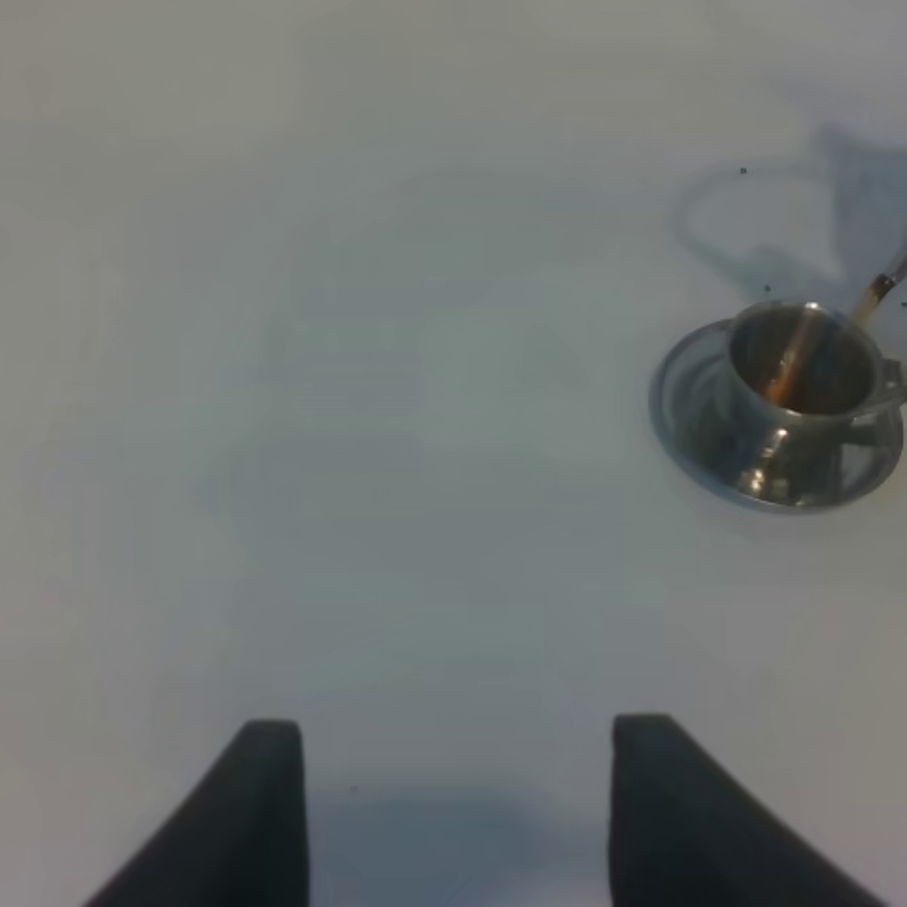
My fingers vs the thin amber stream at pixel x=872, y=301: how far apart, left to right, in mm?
173 mm to the right
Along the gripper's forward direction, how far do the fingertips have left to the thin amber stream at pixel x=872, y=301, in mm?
345 mm
